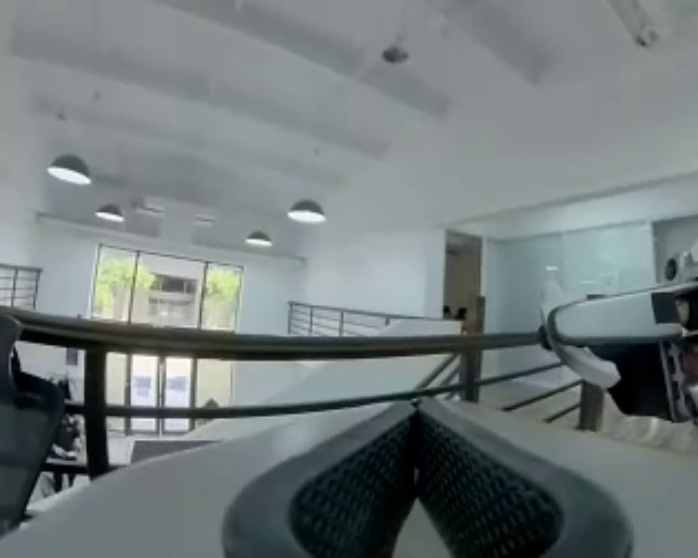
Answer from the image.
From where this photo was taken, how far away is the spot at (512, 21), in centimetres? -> It's about 233.1 cm away.
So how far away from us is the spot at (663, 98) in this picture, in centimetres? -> Close to 184.3 cm.
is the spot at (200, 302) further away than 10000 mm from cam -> nope
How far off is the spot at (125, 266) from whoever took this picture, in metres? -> Its depth is about 7.092 m.
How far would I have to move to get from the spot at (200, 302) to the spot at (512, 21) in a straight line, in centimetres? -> About 785.4 cm.
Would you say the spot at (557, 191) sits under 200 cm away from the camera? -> nope
